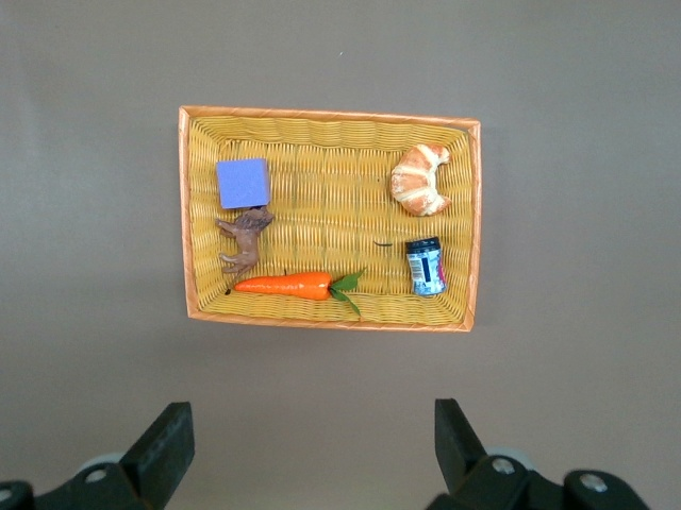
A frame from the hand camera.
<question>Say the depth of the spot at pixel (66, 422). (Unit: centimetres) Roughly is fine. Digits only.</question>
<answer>64</answer>
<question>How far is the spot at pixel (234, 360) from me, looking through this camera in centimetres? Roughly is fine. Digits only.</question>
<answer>63</answer>
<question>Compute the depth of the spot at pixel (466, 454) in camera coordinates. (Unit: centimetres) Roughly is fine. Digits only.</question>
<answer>11</answer>
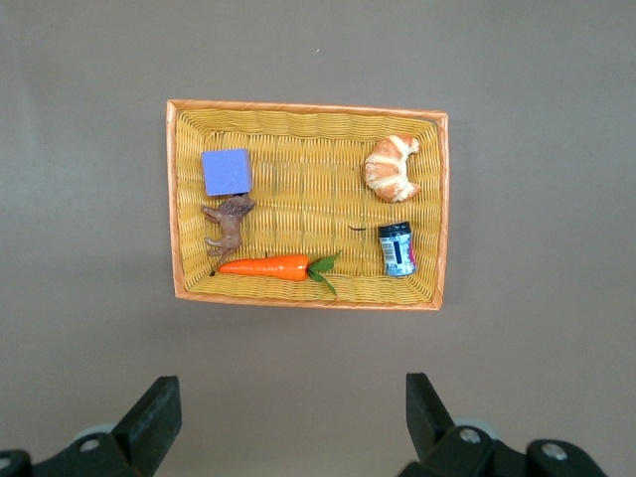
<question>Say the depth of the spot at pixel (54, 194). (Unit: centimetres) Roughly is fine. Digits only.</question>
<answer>61</answer>
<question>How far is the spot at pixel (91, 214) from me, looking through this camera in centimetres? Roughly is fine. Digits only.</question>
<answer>61</answer>
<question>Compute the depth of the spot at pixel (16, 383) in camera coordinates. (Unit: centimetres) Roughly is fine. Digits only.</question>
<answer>63</answer>
